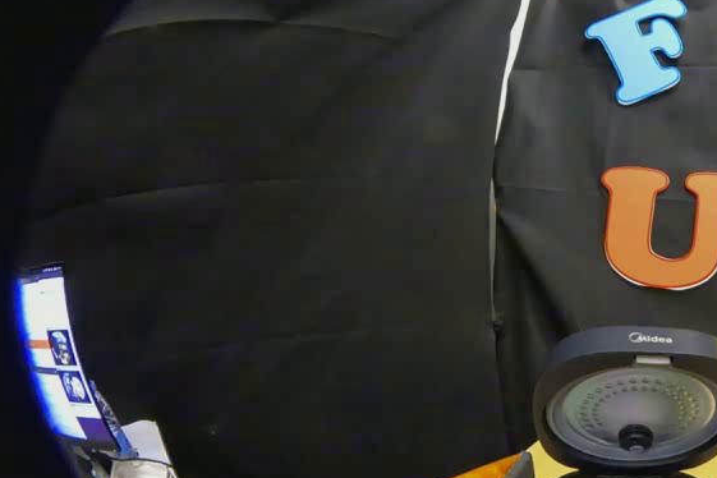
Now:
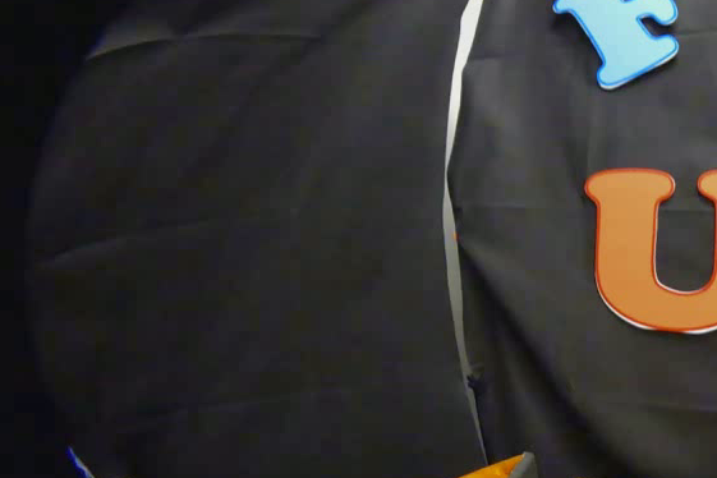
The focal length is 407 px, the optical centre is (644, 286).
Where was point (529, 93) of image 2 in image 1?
[561, 101]
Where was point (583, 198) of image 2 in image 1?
[599, 186]
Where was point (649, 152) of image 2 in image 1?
[651, 155]
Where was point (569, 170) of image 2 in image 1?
[590, 164]
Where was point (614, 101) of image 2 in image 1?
[627, 114]
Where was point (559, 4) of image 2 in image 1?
[590, 31]
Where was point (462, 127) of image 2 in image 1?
[506, 122]
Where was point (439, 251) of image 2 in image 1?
[483, 219]
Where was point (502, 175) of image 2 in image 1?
[536, 165]
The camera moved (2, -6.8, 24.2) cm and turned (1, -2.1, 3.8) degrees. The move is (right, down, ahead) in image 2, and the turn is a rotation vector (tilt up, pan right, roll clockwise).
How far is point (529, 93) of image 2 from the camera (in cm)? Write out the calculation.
Match in image 1: (561, 101)
Lens distortion: too large to triangulate
Depth by eye ~ 74.5 cm
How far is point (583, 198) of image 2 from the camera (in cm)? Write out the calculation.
Match in image 1: (599, 186)
Lens distortion: too large to triangulate
Depth by eye ~ 74.6 cm
